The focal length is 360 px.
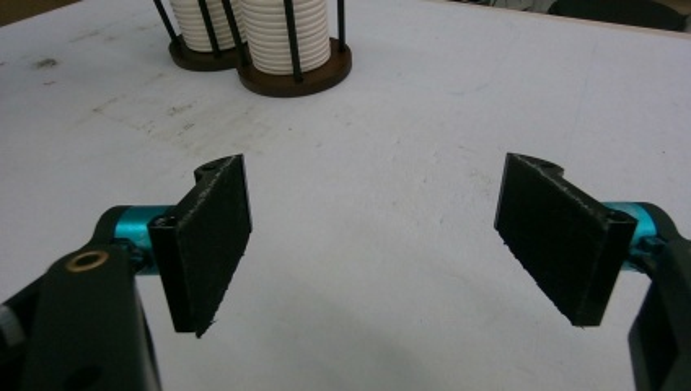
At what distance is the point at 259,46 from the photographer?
29.3 centimetres

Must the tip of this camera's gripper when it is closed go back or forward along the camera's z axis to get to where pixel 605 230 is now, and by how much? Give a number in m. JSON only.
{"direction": "back", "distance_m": 0.044}

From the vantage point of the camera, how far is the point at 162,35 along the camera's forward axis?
42.1cm

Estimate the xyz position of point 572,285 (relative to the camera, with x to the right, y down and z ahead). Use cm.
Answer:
(5.1, 2.0, 7.8)

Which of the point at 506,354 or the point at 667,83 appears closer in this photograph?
the point at 506,354

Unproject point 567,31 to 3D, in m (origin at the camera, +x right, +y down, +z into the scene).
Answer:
(0.232, -0.170, 0.365)

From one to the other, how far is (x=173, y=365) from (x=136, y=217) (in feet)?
0.337

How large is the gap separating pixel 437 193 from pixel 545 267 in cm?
12.9

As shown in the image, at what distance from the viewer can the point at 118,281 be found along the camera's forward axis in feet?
0.199

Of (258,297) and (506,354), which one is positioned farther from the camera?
(258,297)

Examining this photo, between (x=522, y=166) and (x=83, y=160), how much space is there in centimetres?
28.9

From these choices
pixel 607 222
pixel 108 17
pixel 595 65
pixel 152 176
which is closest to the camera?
pixel 607 222

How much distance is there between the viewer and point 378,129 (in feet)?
0.863

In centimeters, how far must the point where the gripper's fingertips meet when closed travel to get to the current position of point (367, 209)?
9.7

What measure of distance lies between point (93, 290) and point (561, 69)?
1.210ft

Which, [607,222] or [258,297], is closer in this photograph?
[607,222]

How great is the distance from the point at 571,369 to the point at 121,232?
16.8cm

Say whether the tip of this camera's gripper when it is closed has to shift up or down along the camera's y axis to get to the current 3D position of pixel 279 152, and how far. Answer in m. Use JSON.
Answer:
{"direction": "up", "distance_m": 0.037}

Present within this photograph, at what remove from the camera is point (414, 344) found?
0.502ft

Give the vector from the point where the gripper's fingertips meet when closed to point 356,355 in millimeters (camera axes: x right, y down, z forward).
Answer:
(-4, 62, 39)

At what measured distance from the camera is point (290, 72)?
0.303 meters

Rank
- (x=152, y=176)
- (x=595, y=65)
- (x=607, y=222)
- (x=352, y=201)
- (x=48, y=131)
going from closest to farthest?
1. (x=607, y=222)
2. (x=352, y=201)
3. (x=152, y=176)
4. (x=48, y=131)
5. (x=595, y=65)

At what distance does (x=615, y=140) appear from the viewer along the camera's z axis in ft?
0.791

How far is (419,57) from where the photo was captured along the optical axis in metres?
0.340

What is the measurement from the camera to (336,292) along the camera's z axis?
173 millimetres

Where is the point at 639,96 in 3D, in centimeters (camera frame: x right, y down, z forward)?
(23.1, -7.7, 27.6)

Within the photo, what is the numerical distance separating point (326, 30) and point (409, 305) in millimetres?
246
